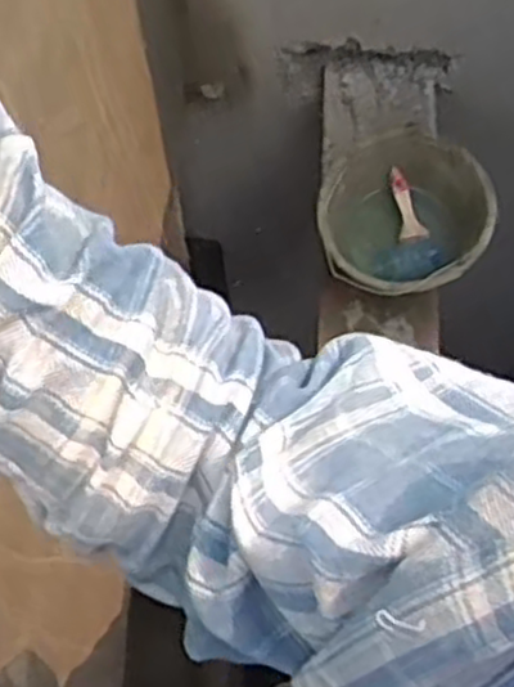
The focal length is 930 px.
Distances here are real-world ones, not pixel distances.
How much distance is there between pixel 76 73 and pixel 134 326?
714 millimetres

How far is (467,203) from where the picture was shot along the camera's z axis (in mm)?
1527

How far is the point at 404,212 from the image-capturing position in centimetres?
154.7

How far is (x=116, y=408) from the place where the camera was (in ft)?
0.960

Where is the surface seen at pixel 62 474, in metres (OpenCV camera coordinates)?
(-0.061, 0.040, 0.307)

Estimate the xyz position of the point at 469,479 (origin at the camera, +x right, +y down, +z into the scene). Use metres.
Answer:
(0.060, 0.037, 0.265)

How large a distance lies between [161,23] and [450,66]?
533mm

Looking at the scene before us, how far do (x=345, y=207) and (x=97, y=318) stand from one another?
1237mm

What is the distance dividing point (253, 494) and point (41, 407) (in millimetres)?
69

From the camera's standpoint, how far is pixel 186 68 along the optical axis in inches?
66.79

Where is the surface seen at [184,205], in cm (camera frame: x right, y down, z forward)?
(-15.1, -29.4, 194.8)

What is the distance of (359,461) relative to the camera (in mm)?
291

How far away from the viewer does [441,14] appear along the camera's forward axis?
1.519 meters

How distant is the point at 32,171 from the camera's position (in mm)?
273

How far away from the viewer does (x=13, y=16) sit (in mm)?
749

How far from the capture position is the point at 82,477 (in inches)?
12.07

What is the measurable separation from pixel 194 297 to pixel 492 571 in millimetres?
135

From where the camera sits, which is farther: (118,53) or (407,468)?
(118,53)

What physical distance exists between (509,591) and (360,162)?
1.331 meters
